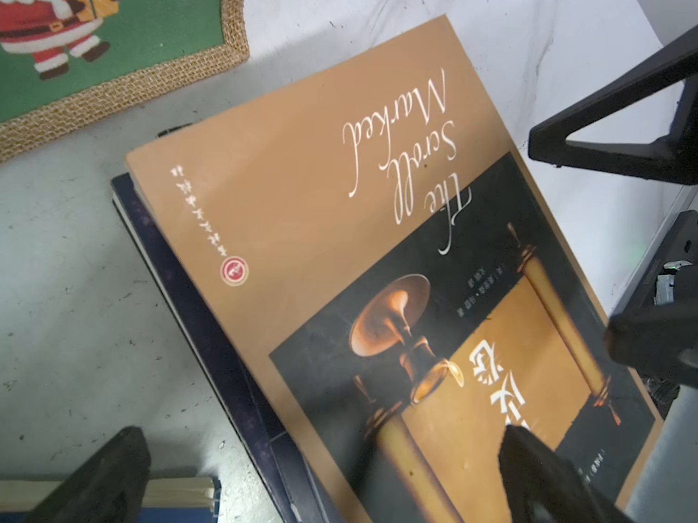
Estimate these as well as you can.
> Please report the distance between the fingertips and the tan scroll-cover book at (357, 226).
around 6.3 centimetres
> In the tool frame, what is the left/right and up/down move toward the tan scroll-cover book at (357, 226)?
1.4 centimetres to the right, then 3.5 centimetres up
